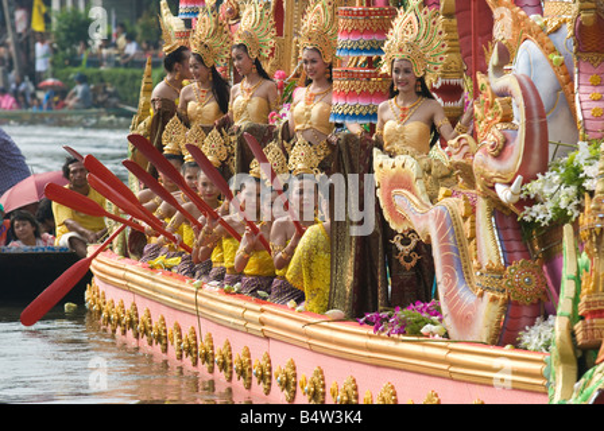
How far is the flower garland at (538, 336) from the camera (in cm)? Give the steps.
Endpoints: (541, 317), (541, 352)
True span ≈ 12.7 cm
Apparent span = 352 − 317 = 35 px
Focal length ≈ 3340 px
Distance from the camera = focal length × true span ÷ apparent span = 3340 × 12.7 ÷ 35 = 1211.9 cm
